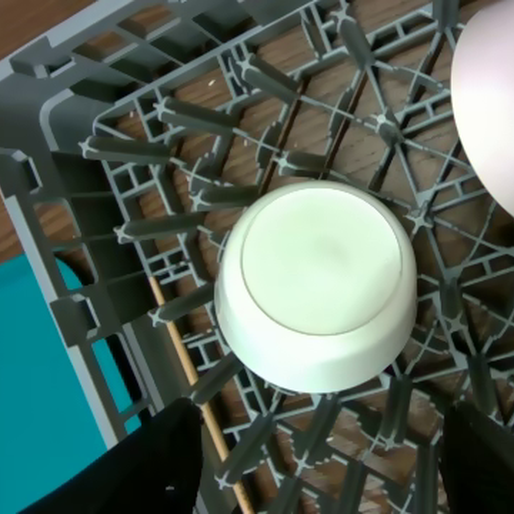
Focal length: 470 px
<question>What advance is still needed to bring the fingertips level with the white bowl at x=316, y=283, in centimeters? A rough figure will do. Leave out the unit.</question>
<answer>13</answer>
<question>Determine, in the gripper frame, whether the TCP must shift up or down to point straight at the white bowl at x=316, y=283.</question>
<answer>down</answer>
